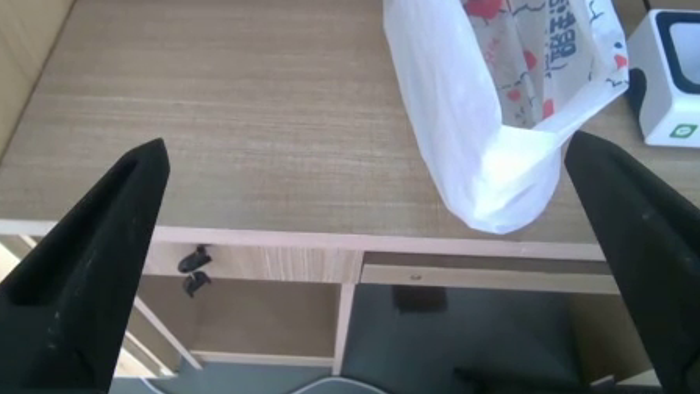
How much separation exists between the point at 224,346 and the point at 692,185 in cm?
75.6

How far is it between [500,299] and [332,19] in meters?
0.79

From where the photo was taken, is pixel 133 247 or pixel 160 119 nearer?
pixel 133 247

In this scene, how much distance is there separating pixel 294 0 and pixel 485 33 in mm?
202

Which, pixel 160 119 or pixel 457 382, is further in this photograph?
pixel 457 382

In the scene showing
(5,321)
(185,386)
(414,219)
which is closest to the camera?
(5,321)

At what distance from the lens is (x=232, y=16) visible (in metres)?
0.52

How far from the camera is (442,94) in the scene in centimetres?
37.4

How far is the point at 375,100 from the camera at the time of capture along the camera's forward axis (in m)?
0.48

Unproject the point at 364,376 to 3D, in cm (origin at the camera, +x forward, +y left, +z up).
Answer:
(101.7, -2.7, -34.6)

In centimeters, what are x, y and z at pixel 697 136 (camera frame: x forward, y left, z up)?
(46.1, -30.0, 5.3)

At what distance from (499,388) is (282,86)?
802 millimetres

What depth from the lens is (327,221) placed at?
40.7 centimetres

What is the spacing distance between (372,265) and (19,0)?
0.40 m

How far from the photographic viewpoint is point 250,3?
53.4 centimetres

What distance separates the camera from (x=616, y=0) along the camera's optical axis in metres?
0.57

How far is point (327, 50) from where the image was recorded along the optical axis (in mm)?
505

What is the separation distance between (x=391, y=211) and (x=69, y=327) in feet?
1.14

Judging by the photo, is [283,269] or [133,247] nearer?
[133,247]

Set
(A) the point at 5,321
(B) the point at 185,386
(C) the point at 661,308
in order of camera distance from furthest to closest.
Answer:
(B) the point at 185,386 > (C) the point at 661,308 > (A) the point at 5,321

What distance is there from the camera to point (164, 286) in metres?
0.75

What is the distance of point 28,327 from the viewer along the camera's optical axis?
75mm

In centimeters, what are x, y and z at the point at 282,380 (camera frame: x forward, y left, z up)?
(100.0, 13.2, -35.3)
